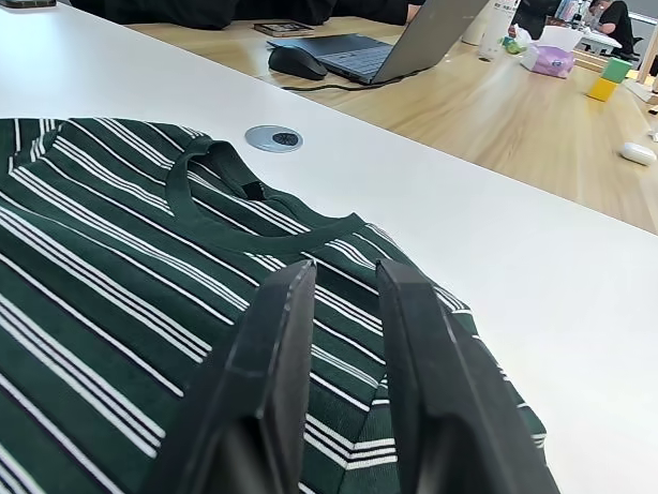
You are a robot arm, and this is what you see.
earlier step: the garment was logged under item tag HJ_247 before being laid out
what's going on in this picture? a dark two-pronged gripper is over a striped garment spread on a white table, with a wooden desk holding a computer and other items behind it.
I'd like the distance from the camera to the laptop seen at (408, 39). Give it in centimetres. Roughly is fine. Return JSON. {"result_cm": 55}
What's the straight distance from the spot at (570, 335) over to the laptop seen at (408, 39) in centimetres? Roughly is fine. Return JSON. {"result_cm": 52}
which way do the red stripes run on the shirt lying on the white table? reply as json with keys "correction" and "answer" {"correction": "the stripes on the shirt are white, not red", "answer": "they run diagonally across the picture, from upper left to lower right"}
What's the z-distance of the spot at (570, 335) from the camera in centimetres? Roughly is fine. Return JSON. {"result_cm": 22}
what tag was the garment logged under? HJ_247
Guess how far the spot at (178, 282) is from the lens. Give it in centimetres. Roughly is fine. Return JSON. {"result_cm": 18}
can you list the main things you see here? striped shirt, gripper fingers, white table, wooden desk, laptop, black mouse, white mouse, tissue pack
